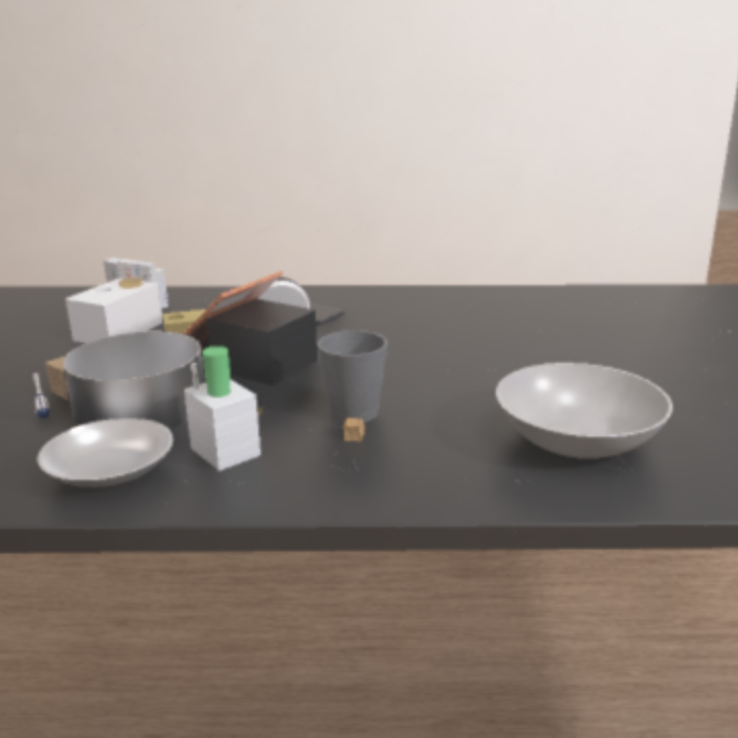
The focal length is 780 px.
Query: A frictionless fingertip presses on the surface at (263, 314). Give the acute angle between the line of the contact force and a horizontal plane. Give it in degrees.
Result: Approx. 90 degrees
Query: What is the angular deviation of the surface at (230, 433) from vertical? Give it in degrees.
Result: Approx. 0 degrees
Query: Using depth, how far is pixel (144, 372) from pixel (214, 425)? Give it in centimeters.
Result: Approx. 26.3 centimetres
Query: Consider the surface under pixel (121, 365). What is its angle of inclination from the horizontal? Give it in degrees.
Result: Approx. 90 degrees
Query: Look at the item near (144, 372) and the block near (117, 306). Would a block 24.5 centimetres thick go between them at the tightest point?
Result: No
